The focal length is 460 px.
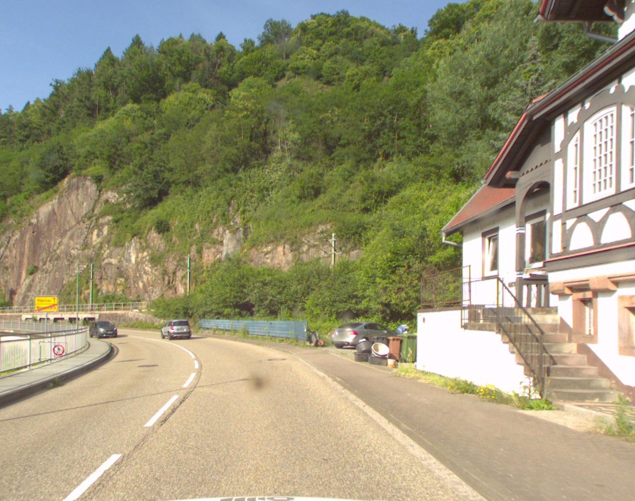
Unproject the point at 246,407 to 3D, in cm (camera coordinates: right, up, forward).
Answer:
(-127, -275, 786)

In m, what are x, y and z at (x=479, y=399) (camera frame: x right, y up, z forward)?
(2.75, -2.59, 8.27)

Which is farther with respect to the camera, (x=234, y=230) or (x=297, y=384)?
(x=234, y=230)

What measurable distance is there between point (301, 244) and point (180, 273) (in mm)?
20663

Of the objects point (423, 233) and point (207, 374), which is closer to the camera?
point (207, 374)

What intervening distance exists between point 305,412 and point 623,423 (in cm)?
424

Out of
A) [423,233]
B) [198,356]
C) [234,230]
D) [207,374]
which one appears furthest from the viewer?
[234,230]

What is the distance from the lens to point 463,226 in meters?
17.0

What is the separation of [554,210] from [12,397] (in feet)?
39.5

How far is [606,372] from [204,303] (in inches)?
1538

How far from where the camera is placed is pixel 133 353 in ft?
79.3

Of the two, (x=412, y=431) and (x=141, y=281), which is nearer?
(x=412, y=431)

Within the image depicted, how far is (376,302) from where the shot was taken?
3002 cm

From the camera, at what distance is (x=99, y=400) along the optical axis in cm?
896

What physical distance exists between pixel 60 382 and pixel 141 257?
201 feet

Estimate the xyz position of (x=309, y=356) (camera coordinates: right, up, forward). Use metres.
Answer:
(-0.42, -4.27, 18.75)

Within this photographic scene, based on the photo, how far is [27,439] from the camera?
577 centimetres

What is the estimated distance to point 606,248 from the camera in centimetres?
825

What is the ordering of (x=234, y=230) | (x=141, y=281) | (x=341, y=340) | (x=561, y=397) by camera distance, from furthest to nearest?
(x=141, y=281) > (x=234, y=230) > (x=341, y=340) > (x=561, y=397)

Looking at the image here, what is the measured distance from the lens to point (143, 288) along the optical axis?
6755cm

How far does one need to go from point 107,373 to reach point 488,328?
11836 mm

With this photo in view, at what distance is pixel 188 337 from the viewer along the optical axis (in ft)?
116

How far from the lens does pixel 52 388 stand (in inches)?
444
